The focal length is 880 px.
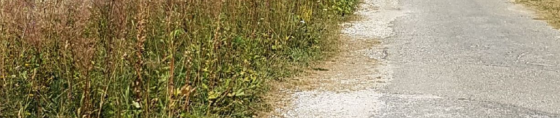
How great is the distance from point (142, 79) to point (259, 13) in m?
2.70

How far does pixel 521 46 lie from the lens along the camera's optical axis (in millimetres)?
7844

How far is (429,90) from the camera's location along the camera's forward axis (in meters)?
5.78

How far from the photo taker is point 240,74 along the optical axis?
5.46m

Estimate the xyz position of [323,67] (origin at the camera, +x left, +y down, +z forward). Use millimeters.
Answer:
(-331, 66, 6708)

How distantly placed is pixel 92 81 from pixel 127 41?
81cm

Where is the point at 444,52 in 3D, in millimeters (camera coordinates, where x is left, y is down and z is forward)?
(-1411, -54, 7485)

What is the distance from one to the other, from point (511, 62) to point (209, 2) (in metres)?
2.43

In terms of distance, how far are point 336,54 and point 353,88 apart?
4.87 feet

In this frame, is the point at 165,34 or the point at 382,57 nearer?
the point at 165,34

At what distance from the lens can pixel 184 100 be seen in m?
4.62

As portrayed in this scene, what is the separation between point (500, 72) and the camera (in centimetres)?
645

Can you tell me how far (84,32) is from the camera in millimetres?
4874

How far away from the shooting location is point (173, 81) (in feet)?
15.2

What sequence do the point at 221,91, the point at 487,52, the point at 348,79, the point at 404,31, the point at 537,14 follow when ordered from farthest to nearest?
the point at 537,14
the point at 404,31
the point at 487,52
the point at 348,79
the point at 221,91

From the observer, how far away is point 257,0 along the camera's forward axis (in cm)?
732

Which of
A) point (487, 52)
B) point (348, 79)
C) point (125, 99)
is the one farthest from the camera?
point (487, 52)

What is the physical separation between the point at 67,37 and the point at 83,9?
0.48 meters

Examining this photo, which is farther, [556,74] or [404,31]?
[404,31]

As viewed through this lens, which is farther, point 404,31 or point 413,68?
point 404,31

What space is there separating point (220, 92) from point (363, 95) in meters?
1.11

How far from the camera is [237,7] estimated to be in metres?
6.89

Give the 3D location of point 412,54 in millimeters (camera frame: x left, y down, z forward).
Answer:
(-1123, -38, 7430)
